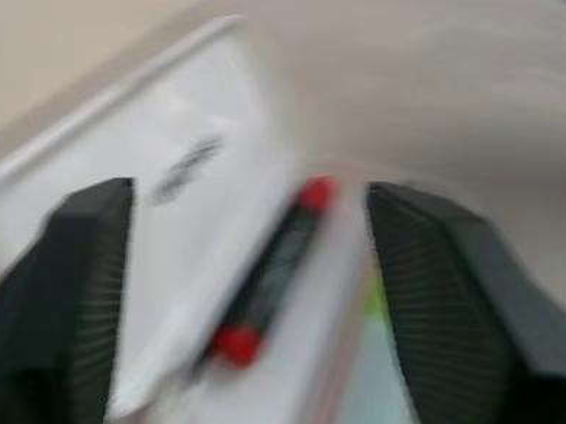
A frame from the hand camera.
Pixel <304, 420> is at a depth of 19.5 cm.
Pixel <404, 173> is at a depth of 32.1 cm.
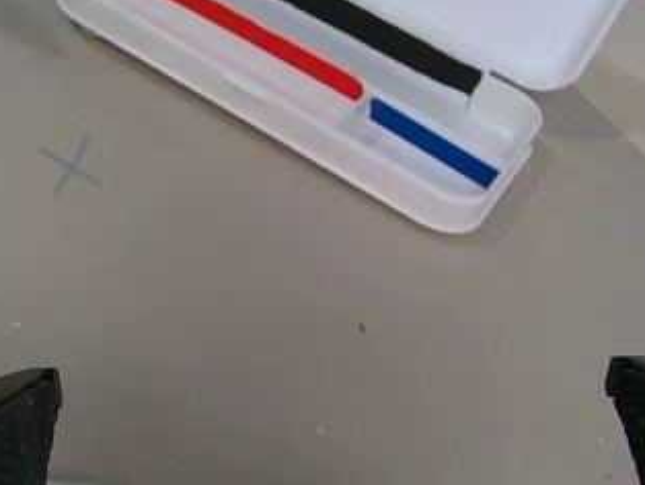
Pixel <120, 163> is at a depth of 29.3 cm.
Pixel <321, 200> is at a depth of 30.0 cm.
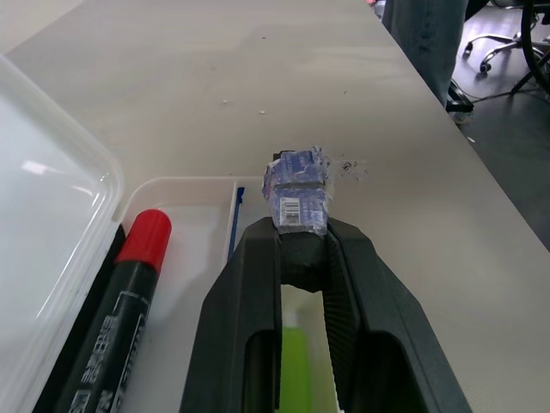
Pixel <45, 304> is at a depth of 12.7 cm.
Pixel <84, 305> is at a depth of 12.7 cm.
